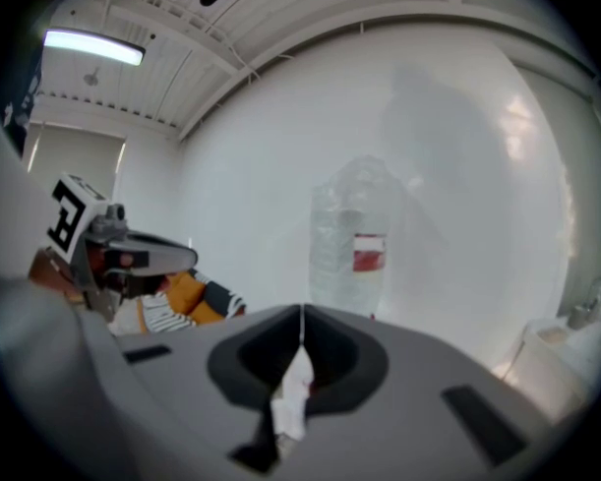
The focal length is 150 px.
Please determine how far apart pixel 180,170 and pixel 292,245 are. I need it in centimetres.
276.4
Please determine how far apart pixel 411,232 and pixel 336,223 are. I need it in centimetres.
32.8
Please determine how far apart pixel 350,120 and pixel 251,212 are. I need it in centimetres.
78.5
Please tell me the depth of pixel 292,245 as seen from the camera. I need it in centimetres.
75.9
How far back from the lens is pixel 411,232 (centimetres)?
46.9
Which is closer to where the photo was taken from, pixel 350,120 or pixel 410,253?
pixel 410,253
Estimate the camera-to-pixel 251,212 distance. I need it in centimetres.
93.4
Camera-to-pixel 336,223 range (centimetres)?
38.1
